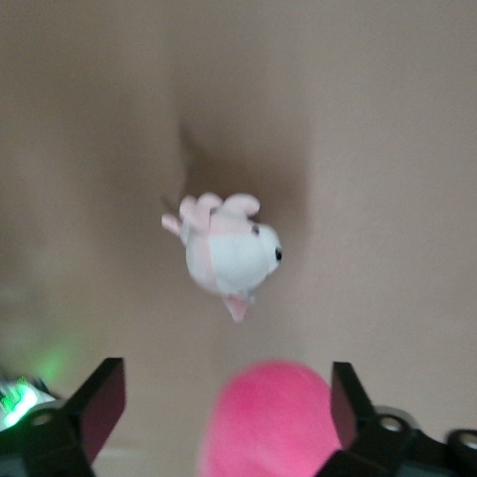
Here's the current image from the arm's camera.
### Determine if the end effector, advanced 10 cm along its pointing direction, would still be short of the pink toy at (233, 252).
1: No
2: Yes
2

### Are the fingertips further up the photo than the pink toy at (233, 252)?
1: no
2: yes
1

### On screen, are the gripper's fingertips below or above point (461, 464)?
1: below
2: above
2

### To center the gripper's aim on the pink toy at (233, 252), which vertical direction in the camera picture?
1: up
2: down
1

